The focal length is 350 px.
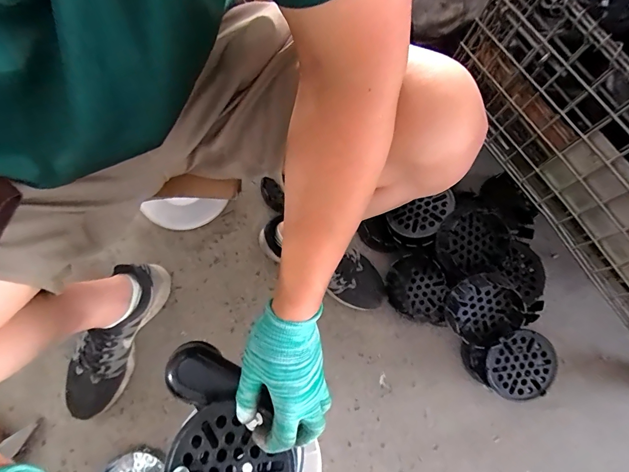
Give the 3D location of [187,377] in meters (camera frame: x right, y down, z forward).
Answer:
(-0.162, 0.181, 0.442)

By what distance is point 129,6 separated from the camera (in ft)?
0.708

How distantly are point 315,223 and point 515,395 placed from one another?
0.601 metres

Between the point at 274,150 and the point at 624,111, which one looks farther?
the point at 624,111

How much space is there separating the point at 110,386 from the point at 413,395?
56.9 cm

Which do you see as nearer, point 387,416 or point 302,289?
point 302,289

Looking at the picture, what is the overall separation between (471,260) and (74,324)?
670mm

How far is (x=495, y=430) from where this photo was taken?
2.195ft

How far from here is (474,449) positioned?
25.96 inches

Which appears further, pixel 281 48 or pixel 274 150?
pixel 274 150

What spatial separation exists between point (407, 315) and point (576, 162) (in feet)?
1.283

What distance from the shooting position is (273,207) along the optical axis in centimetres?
78.3

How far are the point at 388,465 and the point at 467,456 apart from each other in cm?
15.1

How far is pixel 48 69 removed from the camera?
240 mm

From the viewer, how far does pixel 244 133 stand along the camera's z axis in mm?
401

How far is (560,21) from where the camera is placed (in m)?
0.486

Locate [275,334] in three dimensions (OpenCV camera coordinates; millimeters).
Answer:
(-41, 101, 357)

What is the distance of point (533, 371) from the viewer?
64.9cm

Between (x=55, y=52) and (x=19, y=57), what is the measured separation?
0.021m

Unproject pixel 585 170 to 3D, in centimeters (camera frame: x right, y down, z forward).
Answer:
(41.9, -10.1, 53.9)

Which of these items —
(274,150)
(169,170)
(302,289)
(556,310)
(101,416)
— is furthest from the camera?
(556,310)

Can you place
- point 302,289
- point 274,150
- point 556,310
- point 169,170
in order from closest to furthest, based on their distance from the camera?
1. point 302,289
2. point 274,150
3. point 169,170
4. point 556,310

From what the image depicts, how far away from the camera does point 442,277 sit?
0.666 meters
